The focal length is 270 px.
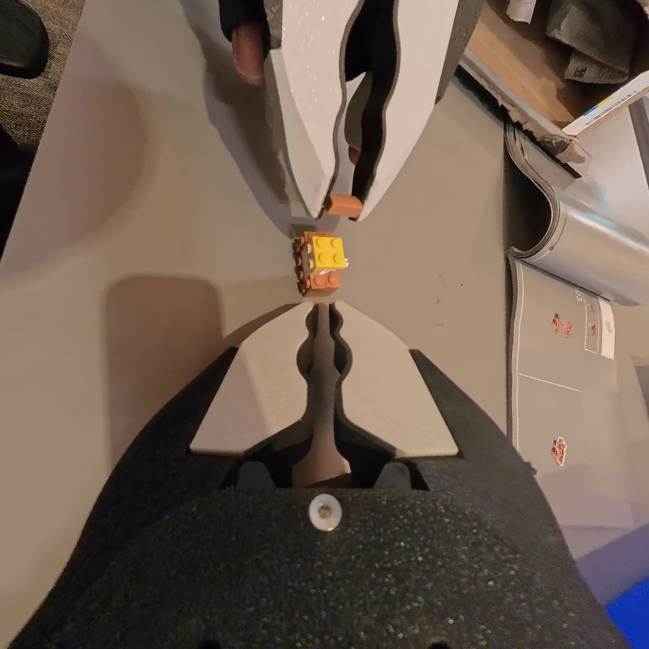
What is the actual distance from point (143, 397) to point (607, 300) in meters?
0.368

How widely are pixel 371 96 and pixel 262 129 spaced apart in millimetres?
80

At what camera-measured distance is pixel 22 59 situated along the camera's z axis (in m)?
0.226

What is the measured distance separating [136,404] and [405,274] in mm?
165

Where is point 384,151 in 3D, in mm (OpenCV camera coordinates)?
(25, -73, 115)

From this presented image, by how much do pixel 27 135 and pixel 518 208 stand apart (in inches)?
51.54

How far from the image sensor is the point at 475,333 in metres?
0.194

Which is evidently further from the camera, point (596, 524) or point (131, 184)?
point (596, 524)

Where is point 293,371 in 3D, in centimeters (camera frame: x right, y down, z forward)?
(-1.0, 1.5, 8.6)

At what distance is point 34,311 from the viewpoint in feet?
0.367

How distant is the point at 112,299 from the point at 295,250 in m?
0.092

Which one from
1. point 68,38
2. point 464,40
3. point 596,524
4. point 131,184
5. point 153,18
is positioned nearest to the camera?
point 464,40

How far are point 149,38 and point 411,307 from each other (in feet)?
0.709

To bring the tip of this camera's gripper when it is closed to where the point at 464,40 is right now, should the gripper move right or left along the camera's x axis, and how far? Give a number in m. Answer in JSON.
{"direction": "right", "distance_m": 0.056}

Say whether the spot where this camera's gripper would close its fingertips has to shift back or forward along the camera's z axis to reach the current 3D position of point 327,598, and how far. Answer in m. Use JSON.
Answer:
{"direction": "back", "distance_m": 0.104}

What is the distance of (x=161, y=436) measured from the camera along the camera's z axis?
66 mm

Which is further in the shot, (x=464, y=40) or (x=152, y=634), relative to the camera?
(x=464, y=40)

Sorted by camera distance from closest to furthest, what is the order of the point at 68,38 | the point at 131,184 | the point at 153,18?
the point at 131,184
the point at 153,18
the point at 68,38

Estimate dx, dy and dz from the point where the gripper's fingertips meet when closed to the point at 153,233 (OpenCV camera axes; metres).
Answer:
(-0.084, -0.035, -0.010)

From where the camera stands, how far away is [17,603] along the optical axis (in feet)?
0.311

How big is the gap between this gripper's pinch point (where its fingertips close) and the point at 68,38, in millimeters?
1506

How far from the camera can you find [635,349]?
261 millimetres

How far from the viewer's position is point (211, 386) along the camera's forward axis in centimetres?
8.0

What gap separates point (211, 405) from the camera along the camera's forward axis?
0.074m

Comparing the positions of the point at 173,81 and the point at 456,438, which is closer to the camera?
the point at 456,438

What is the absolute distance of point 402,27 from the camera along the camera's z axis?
98 mm

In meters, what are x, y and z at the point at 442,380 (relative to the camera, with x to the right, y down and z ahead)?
(0.036, 0.017, 0.084)
